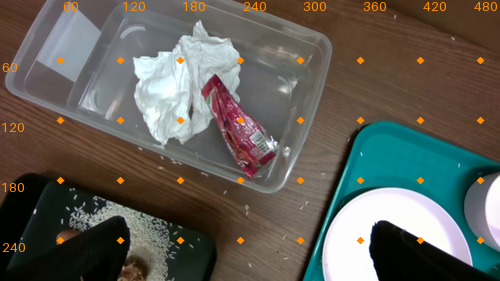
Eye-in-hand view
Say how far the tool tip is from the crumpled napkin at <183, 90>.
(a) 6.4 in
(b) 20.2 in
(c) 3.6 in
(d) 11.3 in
(d)

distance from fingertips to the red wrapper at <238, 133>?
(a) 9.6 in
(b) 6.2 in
(a)

